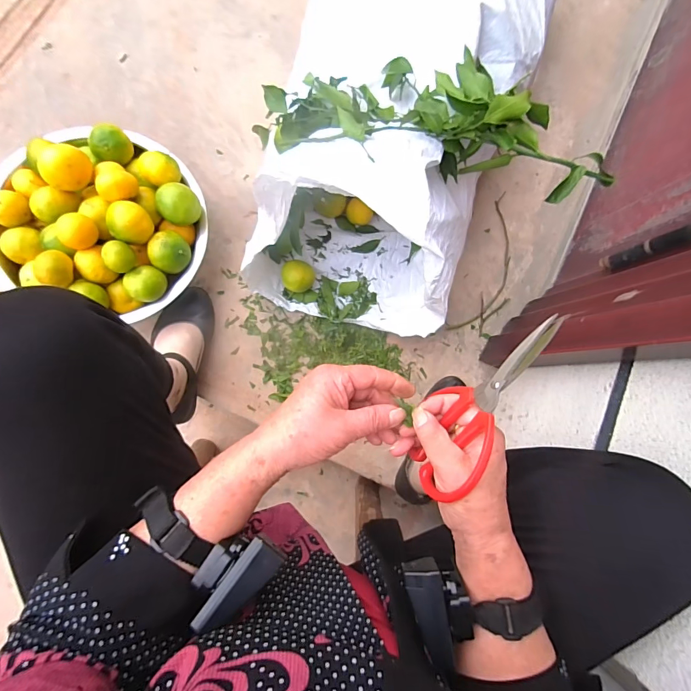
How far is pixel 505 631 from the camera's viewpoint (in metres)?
0.290

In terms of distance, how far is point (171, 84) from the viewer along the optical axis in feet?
2.473

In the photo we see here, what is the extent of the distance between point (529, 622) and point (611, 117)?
3.355ft

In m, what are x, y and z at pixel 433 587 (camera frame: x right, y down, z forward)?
(0.070, 0.191, 0.301)

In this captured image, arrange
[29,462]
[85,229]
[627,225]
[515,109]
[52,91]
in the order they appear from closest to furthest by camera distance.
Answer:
[29,462]
[515,109]
[85,229]
[627,225]
[52,91]

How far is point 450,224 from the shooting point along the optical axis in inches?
21.46

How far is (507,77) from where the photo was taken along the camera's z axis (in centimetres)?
54.5

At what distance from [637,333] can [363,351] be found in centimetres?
42.2

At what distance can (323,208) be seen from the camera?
0.721 m

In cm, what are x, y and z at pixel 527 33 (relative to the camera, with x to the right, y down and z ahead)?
(27.1, -46.4, 56.3)

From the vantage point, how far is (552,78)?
2.823ft

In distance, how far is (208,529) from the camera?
0.276 meters

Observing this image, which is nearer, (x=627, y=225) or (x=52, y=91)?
(x=627, y=225)

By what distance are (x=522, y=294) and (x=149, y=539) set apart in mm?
775

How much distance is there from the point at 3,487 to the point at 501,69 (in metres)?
0.728

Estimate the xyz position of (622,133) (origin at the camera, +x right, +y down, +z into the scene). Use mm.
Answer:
(560, -430, 769)

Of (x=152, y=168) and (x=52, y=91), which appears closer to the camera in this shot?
(x=152, y=168)

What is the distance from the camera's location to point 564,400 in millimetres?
568

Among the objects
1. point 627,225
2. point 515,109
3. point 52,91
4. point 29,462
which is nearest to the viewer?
point 29,462

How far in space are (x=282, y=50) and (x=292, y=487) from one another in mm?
903

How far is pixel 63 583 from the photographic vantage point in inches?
10.04

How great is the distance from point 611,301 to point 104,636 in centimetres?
63.5

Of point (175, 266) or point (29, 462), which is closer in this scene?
point (29, 462)
